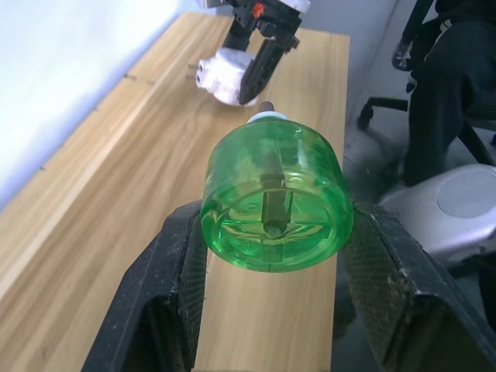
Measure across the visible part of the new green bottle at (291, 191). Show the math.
Real span ≈ 3.7 cm
Endpoints: (204, 191), (346, 191)
Span in pixels = 346 - 204 = 142 px
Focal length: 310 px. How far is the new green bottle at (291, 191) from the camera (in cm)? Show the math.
Distance from the camera = focal length · real span / span in pixels = 310 · 3.7 / 142 = 8.1 cm
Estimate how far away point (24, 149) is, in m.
0.295
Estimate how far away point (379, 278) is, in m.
0.069
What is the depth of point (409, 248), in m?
0.066
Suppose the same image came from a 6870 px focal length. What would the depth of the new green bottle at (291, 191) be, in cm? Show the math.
Distance from the camera = focal length · real span / span in pixels = 6870 · 3.7 / 142 = 179.0 cm
